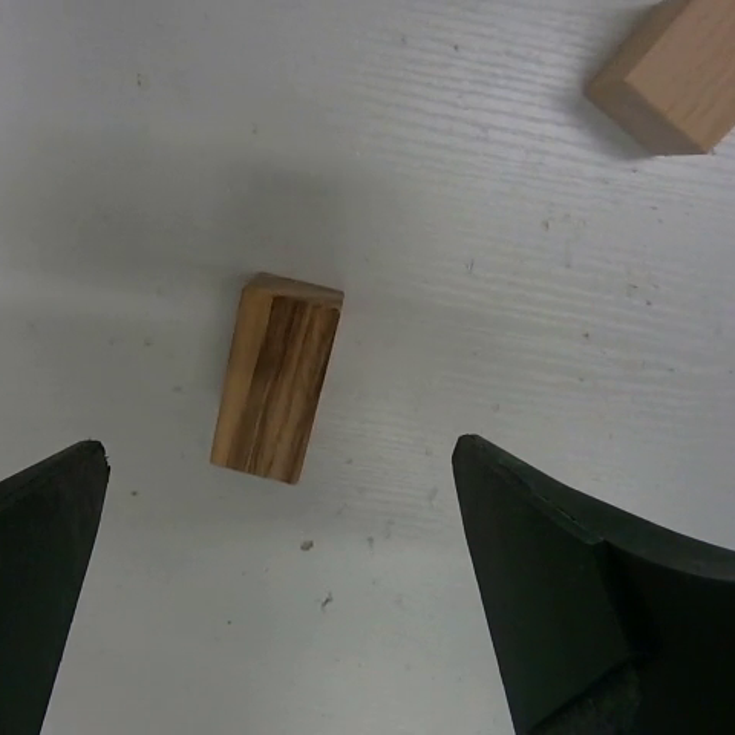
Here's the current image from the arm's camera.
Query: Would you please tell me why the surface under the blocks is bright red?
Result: It's actually whitish-grey, not red.
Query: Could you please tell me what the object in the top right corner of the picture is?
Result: It is a plain, light brown wooden block, partly out of view.
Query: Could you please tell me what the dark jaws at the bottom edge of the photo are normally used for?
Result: They are normally used for gripping and picking up objects.
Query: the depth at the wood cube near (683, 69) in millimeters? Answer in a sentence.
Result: The camera sees the wood cube near (683, 69) at a depth of 144 millimetres.
